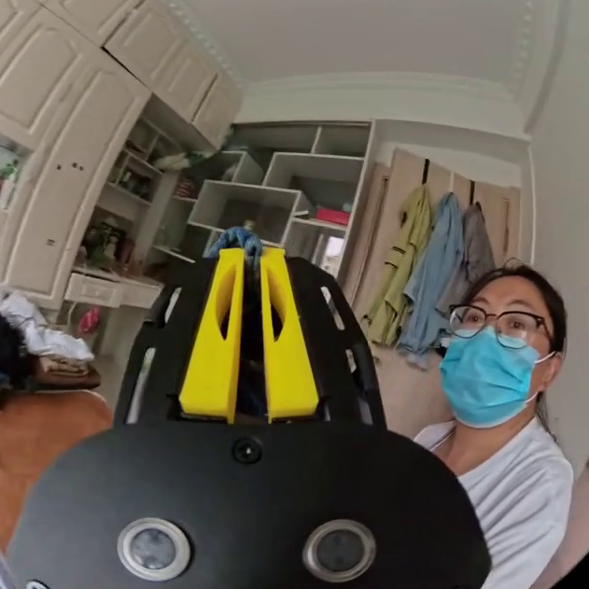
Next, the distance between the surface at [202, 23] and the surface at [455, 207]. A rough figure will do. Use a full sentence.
The estimated distance from the surface at [455, 207] to the surface at [202, 23] is 3.1 m.
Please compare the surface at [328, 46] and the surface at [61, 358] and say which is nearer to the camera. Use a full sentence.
Between the surface at [328, 46] and the surface at [61, 358], the one more in the foreground is the surface at [61, 358].
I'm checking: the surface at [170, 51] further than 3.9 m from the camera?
no
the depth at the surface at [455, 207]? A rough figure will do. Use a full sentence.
In camera coordinates, the surface at [455, 207] has a depth of 1.7 m.
